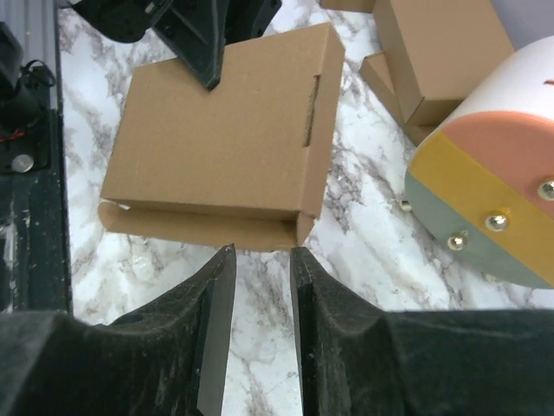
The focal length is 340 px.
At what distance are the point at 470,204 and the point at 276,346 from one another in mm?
287

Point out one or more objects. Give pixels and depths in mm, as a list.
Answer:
- slit [312,111]: 216 mm

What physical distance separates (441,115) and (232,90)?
1.277 ft

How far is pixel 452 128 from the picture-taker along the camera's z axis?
1.131 feet

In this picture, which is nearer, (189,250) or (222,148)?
(222,148)

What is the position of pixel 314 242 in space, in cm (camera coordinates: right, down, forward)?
(5.1, 4.6, 48.6)

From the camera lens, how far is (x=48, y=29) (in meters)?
0.606

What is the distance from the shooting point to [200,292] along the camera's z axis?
9.2 centimetres

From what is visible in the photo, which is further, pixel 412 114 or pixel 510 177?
pixel 412 114

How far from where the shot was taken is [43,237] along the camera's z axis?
461mm

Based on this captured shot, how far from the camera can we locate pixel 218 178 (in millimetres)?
238

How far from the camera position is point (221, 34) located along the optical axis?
0.872 ft

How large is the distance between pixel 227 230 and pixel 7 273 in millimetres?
374

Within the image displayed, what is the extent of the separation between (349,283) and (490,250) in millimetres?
178

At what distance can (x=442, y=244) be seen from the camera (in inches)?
19.60

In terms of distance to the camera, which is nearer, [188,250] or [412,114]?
[188,250]

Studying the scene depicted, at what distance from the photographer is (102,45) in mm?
601

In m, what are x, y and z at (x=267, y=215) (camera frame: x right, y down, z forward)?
(-0.008, 0.004, 0.227)
